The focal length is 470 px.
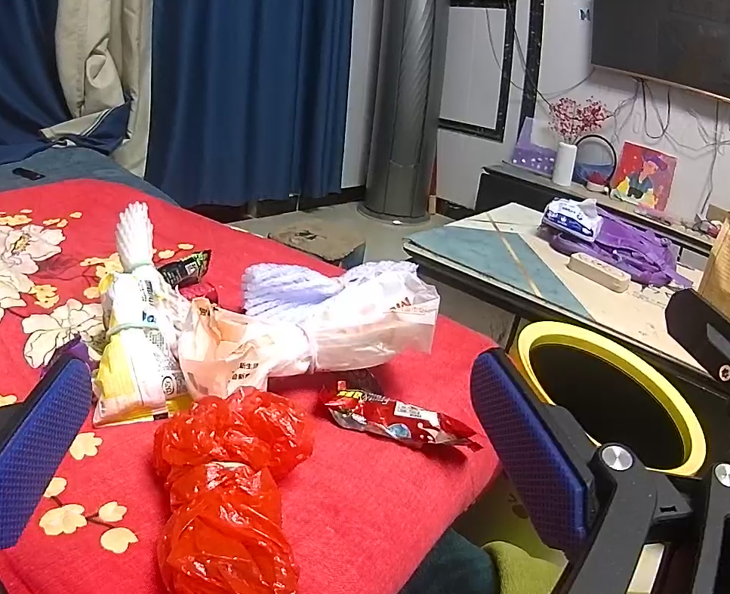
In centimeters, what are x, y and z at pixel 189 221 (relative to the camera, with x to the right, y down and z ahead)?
(-22.4, -9.5, 56.2)

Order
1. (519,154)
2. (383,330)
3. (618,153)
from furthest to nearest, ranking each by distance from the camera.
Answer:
(519,154) > (618,153) > (383,330)

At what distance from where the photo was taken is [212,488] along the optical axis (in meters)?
0.183

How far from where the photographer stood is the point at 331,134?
238.1 centimetres

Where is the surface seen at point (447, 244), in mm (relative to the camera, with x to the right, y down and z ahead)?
(199, -121, 1100)

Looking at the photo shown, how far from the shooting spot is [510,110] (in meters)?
2.347

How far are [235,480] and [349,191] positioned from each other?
104.12 inches

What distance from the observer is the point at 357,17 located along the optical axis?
225.5 centimetres

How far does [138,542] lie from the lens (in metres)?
0.179

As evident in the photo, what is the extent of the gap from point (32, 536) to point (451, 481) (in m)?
0.240

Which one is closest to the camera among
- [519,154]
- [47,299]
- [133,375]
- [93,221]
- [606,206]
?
[133,375]

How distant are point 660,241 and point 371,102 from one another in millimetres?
1918

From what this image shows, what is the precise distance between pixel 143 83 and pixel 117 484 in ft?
6.195

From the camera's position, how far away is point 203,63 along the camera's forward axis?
1723mm

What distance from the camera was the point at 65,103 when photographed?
1.338 metres

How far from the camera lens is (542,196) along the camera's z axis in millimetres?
1945

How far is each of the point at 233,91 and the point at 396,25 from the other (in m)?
1.003

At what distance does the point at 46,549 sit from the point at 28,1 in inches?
69.82

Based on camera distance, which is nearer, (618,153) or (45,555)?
(45,555)

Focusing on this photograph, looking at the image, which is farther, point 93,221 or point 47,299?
point 93,221

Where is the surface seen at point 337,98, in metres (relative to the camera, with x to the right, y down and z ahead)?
(-0.124, -1.041, 2.299)

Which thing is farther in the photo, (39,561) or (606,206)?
(606,206)

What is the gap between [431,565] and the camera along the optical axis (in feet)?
0.927
